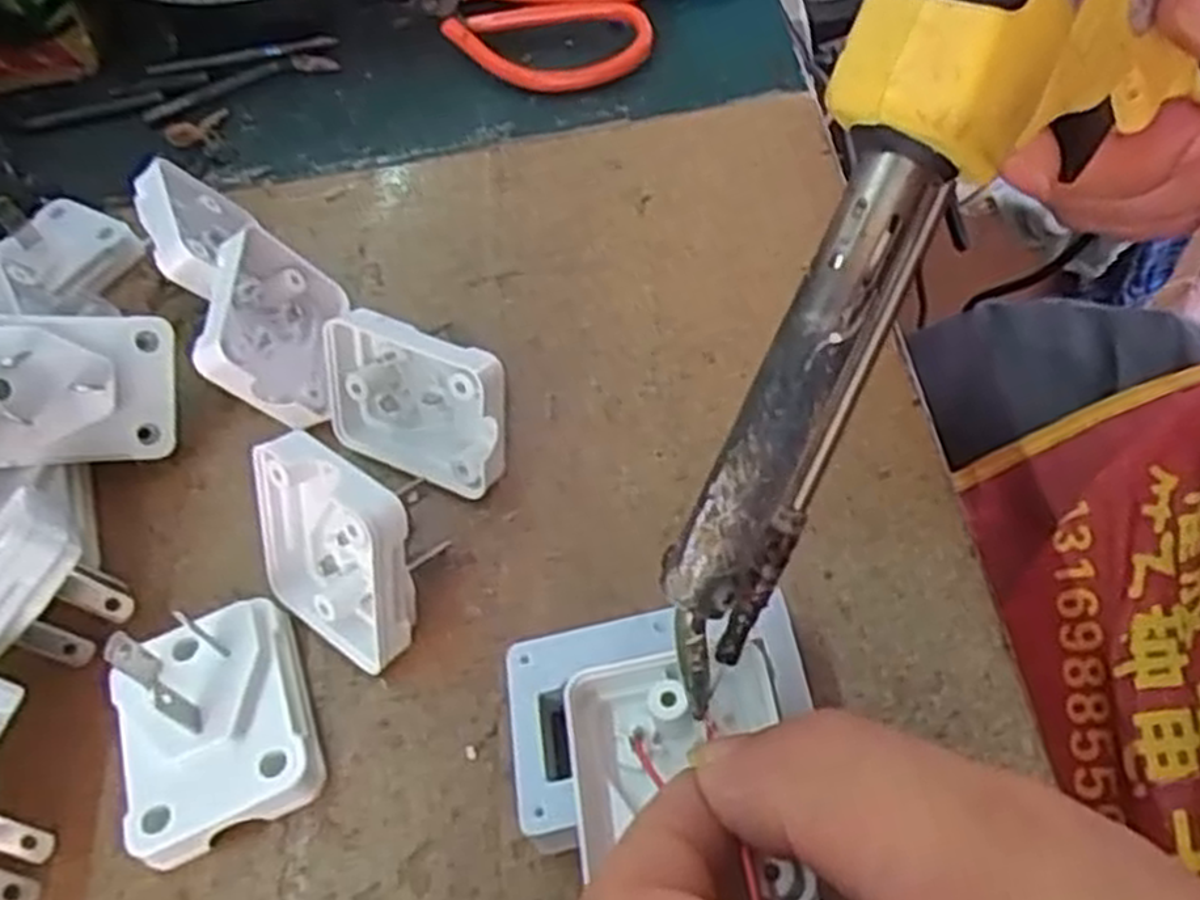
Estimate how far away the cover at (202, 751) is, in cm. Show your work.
Edges: (116, 634), (172, 870)
Physical span ≈ 5.2 cm
Span in the image = √((172 - 116)² + (870 - 634)²) = 243 px
Focal length ≈ 1020 px
Distance = focal length · physical span / span in the image = 1020 · 5.2 / 243 = 21.8 cm
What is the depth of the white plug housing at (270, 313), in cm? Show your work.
Edges: (255, 222), (305, 429)
Physical span ≈ 5.8 cm
Span in the image = √((305 - 255)² + (429 - 222)²) = 213 px
Distance = focal length · physical span / span in the image = 1020 · 5.8 / 213 = 27.8 cm
